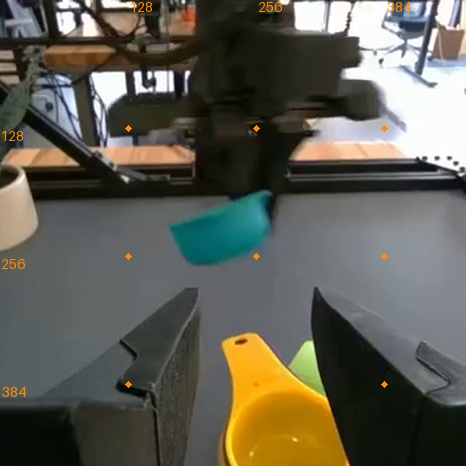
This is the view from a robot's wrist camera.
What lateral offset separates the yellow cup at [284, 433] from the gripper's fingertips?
24 millimetres right, roughly.

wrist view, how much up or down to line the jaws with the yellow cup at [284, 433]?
Jog 150 millimetres down.

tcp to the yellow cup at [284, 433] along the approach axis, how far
The yellow cup at [284, 433] is 111 millimetres ahead.

